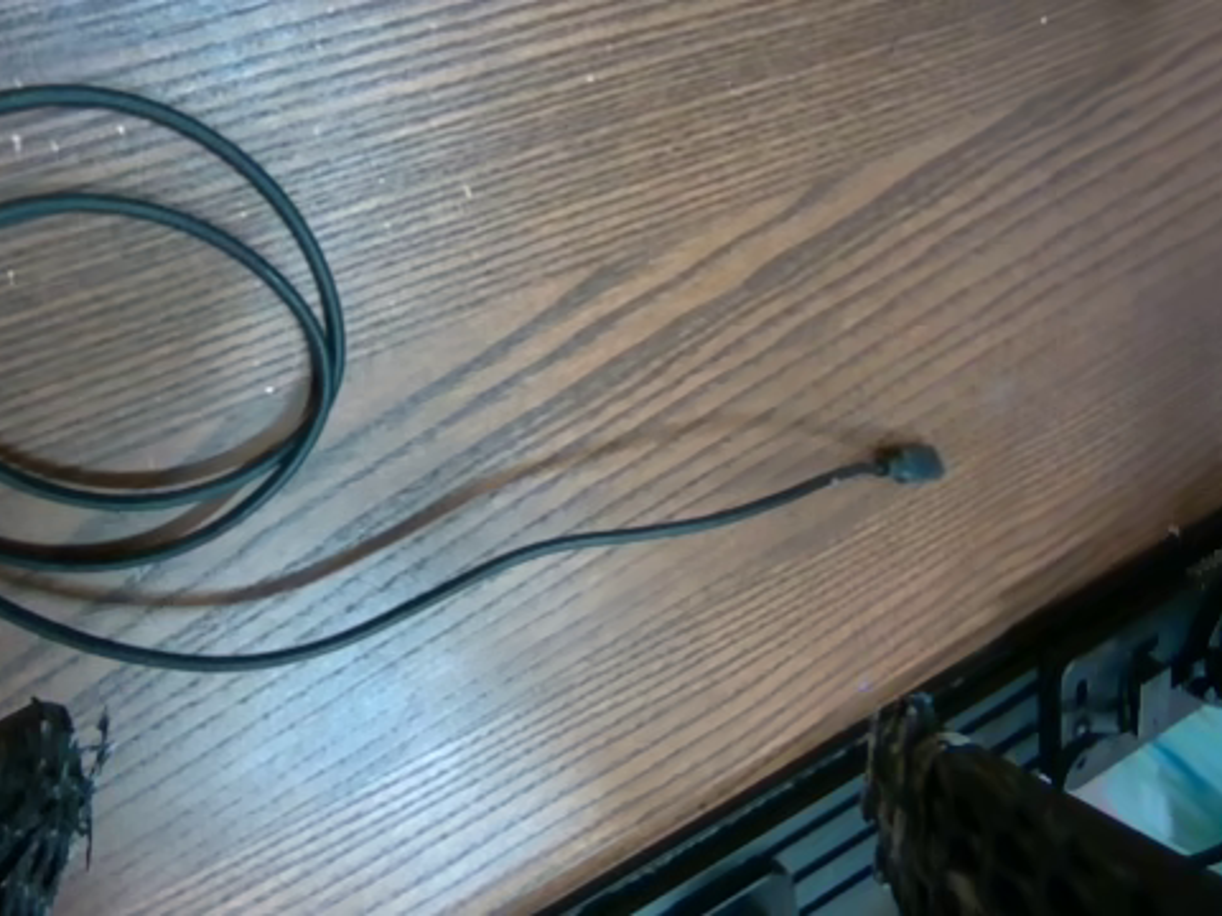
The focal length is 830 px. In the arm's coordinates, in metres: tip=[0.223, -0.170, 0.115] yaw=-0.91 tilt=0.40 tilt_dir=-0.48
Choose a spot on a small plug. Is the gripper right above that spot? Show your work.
Small plug: at (907, 461)
Going straight down, the gripper lands at: (308, 459)
Error right in the image: about 0.198 m
Error up in the image: about -0.020 m
Image right, in the arm's axes = (cos(yaw), sin(yaw)) = (cos(-0.91), sin(-0.91)) = (0.614, -0.790)
Image up, in the arm's axes = (-sin(yaw), cos(yaw)) = (0.790, 0.614)
Move = error right * image right + error up * image up = 0.198 * (0.614, -0.790) + (-0.020) * (0.790, 0.614) = (0.106, -0.169) m
Target = tip + move = (0.223, -0.170) + (0.106, -0.169) = (0.329, -0.339) m
Length of the move = sqrt(0.106^2 + (-0.169)^2) = 0.199 m
Lined up (within 0.02 m)? 0.199 >= 0.02, so no
